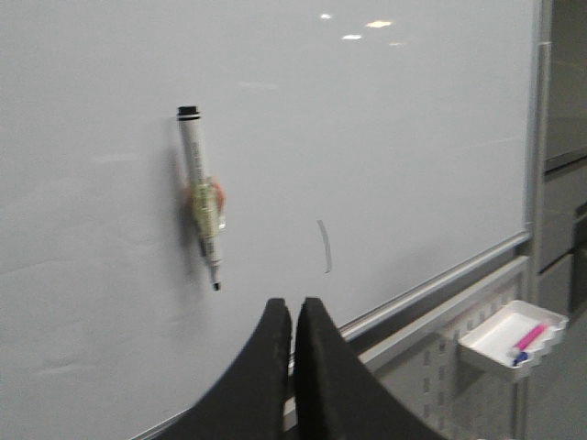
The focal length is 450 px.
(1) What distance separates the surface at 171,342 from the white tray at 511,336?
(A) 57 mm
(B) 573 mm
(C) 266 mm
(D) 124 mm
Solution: (B) 573 mm
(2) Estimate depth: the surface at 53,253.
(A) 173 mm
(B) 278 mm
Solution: (B) 278 mm
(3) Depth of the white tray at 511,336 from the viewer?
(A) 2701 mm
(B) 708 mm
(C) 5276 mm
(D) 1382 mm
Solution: (B) 708 mm
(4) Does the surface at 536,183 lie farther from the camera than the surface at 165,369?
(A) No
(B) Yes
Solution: (B) Yes
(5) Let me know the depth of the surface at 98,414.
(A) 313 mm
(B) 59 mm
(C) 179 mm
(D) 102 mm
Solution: (A) 313 mm
